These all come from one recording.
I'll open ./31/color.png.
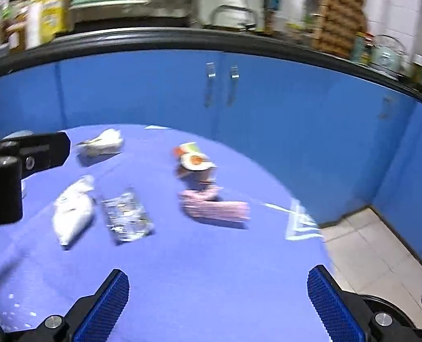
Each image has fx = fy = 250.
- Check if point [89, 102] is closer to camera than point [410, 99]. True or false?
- True
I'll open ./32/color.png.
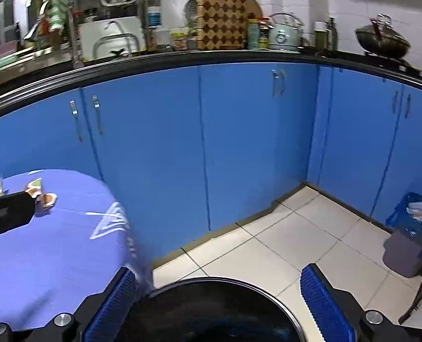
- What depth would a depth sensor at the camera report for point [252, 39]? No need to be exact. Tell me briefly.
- Estimated at 1.37 metres.
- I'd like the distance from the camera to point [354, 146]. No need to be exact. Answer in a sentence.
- Its depth is about 1.08 metres.
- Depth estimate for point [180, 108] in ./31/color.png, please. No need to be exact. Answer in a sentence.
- The camera is 0.58 metres from point [180, 108] in ./31/color.png.
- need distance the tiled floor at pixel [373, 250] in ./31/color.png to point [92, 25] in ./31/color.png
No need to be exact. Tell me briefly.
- Somewhere around 1.63 metres.
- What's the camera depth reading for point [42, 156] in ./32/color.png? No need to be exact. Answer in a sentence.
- The camera is 0.55 metres from point [42, 156] in ./32/color.png.
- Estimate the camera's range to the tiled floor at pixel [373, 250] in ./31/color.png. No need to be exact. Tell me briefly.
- Somewhere near 1.01 metres.
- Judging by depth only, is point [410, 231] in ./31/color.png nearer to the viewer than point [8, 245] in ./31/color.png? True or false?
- False
